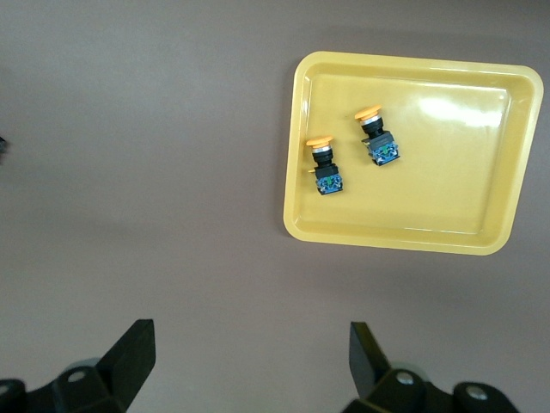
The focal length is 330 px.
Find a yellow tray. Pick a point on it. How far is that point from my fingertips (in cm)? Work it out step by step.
Where the fingertips would meet: pixel (255, 329), depth ≈ 16.4 cm
Yellow tray: pixel (461, 118), depth ≈ 47.6 cm
Forward = object depth - fingertip depth = 47.6 - 16.4 = 31.2 cm
Right of the fingertips ≈ 27.6 cm
Down from the fingertips ≈ -18.9 cm
Distance = √(forward² + right² + down²) = √(31.2² + 27.6² + (-18.9)²) = 45.7 cm
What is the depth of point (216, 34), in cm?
46.5
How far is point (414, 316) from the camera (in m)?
0.543
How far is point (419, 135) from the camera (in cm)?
48.4
